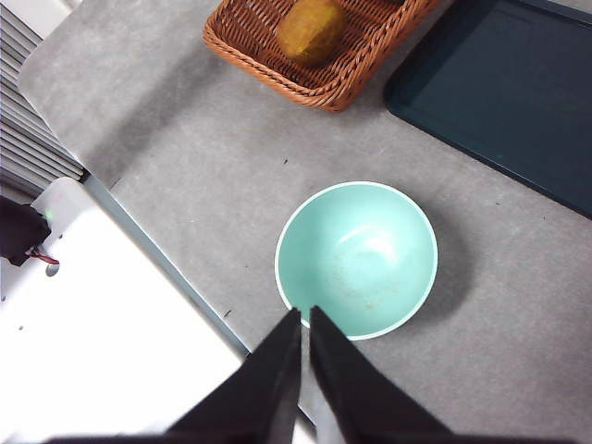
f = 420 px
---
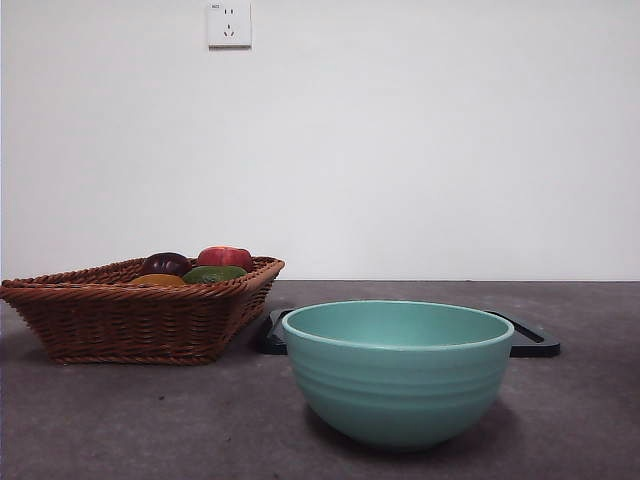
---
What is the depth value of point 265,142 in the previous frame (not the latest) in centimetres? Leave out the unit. 43.4
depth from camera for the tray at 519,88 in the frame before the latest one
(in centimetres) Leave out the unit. 36.1
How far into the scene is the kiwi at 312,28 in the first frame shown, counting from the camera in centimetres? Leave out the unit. 39.8
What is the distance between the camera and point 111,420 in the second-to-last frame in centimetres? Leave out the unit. 37.3
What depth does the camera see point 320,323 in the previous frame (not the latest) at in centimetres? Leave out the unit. 10.8
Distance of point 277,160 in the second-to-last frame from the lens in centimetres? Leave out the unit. 42.1
